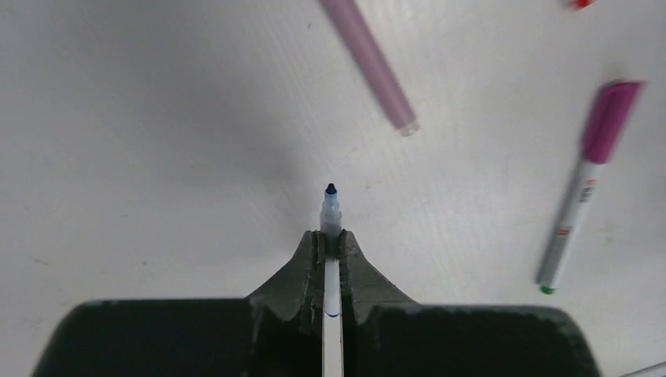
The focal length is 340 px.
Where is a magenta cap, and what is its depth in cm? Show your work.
Position in the image: (618, 94)
Endpoints: (588, 159), (625, 82)
Apparent size = sqrt((625 - 588)^2 + (159 - 82)^2) = 85 px
True size: about 4.0 cm
Depth = focal length * true size / apparent size = 340 * 4.0 / 85 = 16.0 cm
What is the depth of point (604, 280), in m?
0.243
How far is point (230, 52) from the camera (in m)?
0.142
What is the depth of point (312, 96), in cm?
15.5
